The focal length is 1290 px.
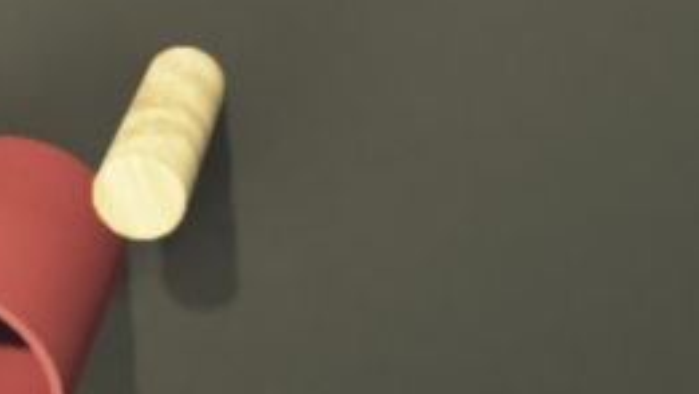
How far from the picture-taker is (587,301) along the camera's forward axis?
17.28 inches

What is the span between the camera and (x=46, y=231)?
15.21 inches

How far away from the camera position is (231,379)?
465 millimetres

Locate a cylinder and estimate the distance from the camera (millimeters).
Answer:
[159,146], 345 millimeters

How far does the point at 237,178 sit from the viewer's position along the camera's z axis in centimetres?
42.4
